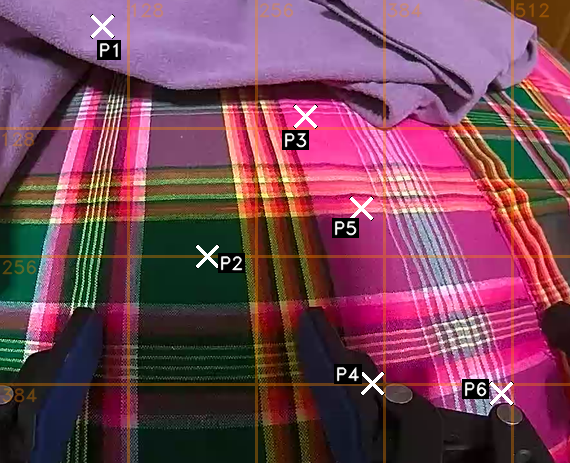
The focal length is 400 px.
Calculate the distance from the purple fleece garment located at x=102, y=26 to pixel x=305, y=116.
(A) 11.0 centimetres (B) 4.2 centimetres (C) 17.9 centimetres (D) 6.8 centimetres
A
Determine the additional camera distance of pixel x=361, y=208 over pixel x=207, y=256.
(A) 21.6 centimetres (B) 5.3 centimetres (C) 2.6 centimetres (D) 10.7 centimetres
C
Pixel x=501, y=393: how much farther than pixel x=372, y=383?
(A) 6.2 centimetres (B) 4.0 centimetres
B
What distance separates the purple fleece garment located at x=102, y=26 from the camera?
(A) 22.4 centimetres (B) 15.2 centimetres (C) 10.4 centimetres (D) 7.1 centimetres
B
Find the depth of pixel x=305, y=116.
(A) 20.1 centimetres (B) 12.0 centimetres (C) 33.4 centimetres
A
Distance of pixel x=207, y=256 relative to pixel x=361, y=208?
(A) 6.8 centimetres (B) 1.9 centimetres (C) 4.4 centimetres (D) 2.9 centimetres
A
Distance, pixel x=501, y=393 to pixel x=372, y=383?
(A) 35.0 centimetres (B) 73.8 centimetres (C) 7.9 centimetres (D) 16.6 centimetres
C
